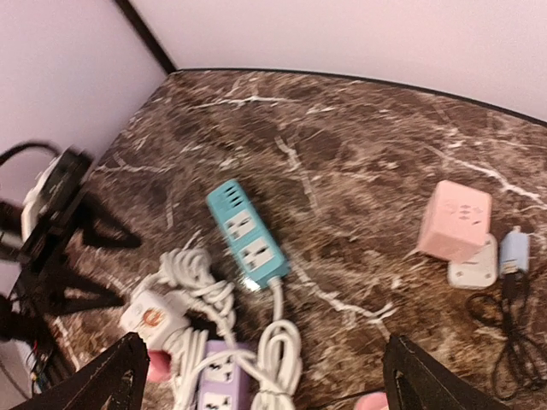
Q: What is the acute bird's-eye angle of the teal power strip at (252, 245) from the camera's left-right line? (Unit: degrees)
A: Around 61 degrees
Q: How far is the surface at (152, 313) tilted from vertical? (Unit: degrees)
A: Around 78 degrees
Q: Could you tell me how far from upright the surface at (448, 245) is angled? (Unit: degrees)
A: Around 1 degree
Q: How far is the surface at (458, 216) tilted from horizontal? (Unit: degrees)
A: Around 7 degrees
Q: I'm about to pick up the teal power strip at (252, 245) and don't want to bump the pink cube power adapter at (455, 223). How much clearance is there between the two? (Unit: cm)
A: Around 14.9 cm
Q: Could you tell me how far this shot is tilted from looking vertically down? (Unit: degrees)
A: Around 35 degrees
